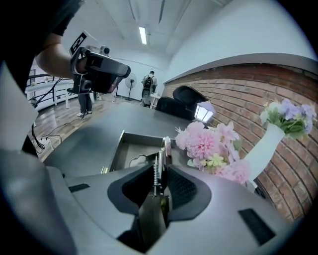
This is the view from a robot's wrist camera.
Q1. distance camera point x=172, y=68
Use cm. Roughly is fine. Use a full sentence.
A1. The distance from the camera to point x=172, y=68 is 227 cm.

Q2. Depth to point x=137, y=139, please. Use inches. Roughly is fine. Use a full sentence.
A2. The distance between the lens and point x=137, y=139 is 8 in.

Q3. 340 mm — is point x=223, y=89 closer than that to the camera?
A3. no

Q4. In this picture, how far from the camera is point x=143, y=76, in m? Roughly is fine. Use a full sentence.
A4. The distance between the lens and point x=143, y=76 is 3.49 m.

